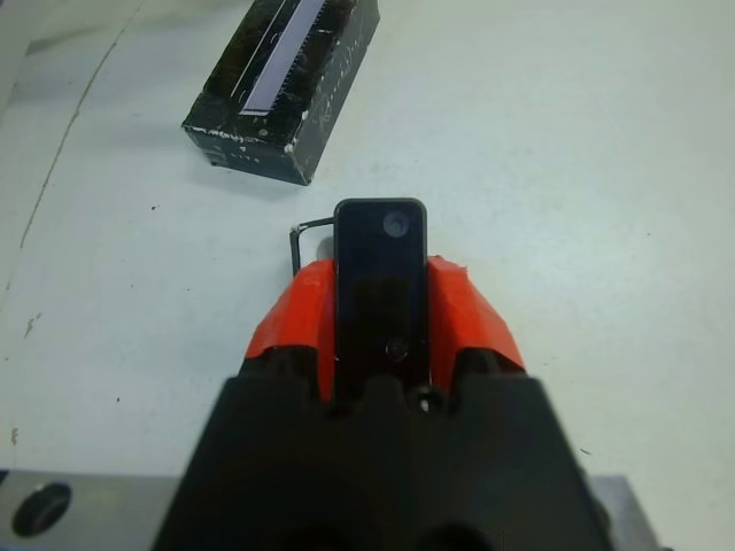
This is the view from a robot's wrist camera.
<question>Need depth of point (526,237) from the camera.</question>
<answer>14.0 centimeters</answer>
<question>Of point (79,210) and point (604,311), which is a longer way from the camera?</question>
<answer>point (79,210)</answer>
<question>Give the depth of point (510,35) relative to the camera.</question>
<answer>17.2 centimeters</answer>
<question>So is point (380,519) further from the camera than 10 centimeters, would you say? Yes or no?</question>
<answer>no</answer>
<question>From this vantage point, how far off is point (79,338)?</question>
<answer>14.8 centimeters</answer>
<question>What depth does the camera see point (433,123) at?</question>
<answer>16.1 centimeters</answer>
